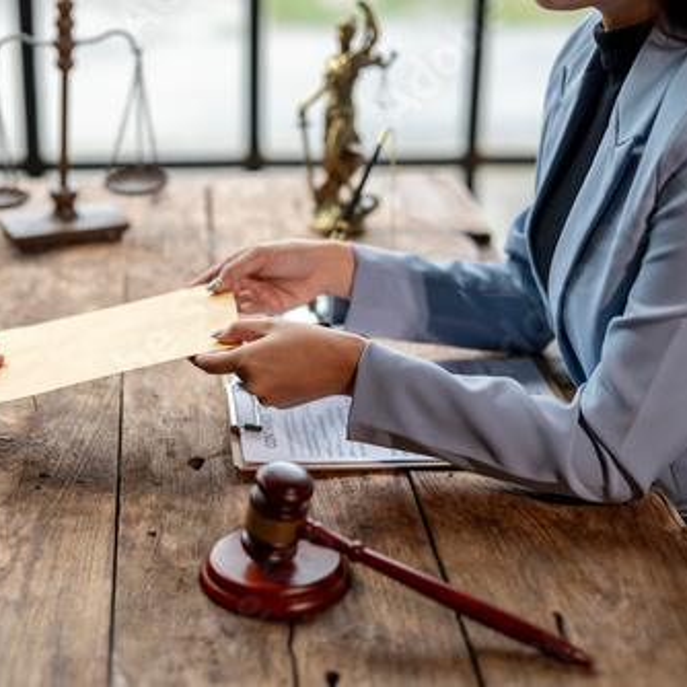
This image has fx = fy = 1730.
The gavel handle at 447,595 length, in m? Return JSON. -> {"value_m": 0.22}
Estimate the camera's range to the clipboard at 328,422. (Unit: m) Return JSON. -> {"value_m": 1.47}
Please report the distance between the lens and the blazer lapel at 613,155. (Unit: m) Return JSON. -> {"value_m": 1.39}
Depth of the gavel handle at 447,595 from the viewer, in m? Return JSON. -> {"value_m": 1.21}
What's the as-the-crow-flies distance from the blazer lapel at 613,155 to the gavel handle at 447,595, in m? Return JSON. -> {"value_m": 0.41}
